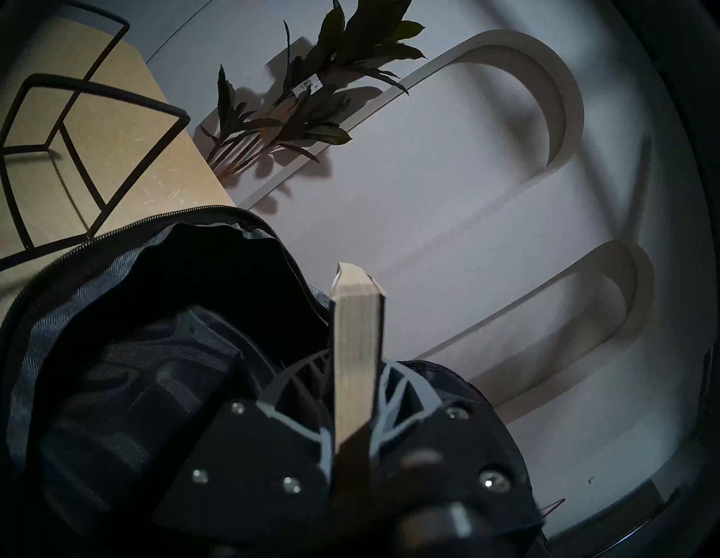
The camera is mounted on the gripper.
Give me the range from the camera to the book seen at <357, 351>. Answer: about 0.08 meters
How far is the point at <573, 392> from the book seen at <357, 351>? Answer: about 2.17 meters
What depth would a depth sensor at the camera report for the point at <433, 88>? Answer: about 1.39 meters
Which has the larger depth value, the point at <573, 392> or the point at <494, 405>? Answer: the point at <494, 405>
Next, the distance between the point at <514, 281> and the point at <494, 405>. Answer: about 1.00 meters
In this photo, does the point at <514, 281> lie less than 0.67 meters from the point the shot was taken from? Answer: nope
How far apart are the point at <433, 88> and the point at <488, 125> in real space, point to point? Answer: about 0.37 meters
